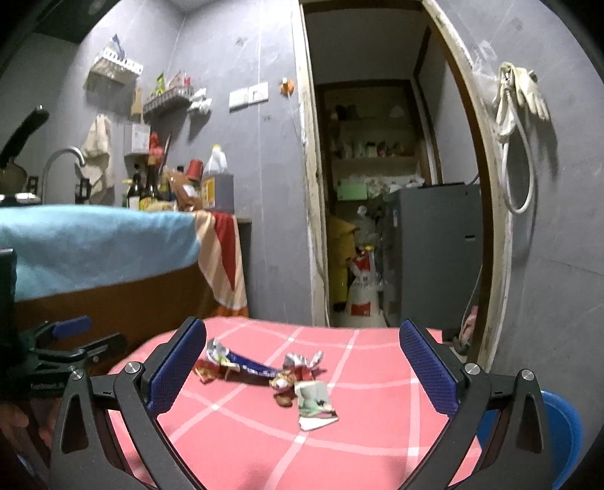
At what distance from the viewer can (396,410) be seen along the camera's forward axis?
0.182m

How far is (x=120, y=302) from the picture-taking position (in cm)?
29.6

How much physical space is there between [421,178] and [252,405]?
205.2 cm

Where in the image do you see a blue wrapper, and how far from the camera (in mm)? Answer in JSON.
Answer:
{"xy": [245, 364], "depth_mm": 283}

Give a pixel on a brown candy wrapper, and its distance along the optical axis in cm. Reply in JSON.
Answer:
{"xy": [283, 385], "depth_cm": 22.7}

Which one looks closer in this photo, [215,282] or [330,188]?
[215,282]

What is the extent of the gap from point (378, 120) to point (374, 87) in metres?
0.387

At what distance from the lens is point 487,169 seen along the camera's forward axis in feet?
2.056

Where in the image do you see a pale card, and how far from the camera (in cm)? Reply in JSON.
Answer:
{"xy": [315, 403], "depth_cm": 21.5}

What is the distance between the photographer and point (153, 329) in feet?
1.247

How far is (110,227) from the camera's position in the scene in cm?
27.8

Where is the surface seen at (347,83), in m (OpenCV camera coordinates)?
(0.462, -1.636, 1.790)

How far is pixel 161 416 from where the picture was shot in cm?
17.6

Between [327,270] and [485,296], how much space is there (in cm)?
68.1

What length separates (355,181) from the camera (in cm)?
193.4

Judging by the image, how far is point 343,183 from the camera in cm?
192.3

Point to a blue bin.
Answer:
(563, 434)

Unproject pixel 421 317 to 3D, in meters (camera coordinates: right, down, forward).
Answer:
(0.630, 0.343, 1.052)

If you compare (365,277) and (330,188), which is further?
(330,188)

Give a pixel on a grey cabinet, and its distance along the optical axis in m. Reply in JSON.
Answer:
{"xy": [434, 256], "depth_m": 1.007}

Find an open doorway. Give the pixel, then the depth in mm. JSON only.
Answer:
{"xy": [381, 189], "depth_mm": 1813}

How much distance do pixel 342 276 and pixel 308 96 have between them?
1.273 meters
